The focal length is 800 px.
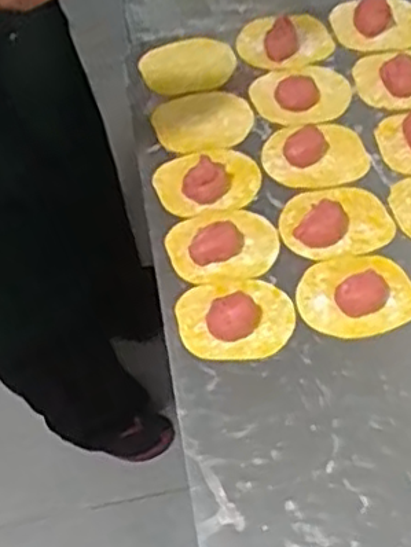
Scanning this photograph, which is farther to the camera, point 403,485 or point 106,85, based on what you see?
point 106,85

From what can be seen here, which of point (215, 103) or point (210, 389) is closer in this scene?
point (210, 389)

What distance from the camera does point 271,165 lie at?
2.268ft

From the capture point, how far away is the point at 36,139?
0.975m

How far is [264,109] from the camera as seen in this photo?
729 mm

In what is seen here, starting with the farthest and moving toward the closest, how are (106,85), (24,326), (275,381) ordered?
(24,326) → (106,85) → (275,381)

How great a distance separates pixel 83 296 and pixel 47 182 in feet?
0.838

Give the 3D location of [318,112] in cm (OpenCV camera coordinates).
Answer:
(9.9, -13.9, 72.1)

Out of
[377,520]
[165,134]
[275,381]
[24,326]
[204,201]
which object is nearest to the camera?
[377,520]

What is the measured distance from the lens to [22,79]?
0.868m

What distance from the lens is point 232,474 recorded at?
529 millimetres

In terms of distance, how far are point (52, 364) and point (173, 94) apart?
68.7 centimetres

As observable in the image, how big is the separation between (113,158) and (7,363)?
1.403ft

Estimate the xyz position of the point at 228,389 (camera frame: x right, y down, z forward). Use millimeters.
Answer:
(17, 84, 572)

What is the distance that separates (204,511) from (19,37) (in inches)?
20.50

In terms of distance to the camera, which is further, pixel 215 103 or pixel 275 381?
pixel 215 103

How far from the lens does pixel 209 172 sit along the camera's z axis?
26.36 inches

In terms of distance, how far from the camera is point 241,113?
739 mm

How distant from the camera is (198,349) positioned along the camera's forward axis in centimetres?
59.5

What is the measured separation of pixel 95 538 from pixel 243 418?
0.892m

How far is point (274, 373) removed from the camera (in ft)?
1.877

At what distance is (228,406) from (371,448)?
0.105 metres

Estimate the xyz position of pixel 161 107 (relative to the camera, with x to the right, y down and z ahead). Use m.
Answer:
(-0.039, -0.148, 0.756)
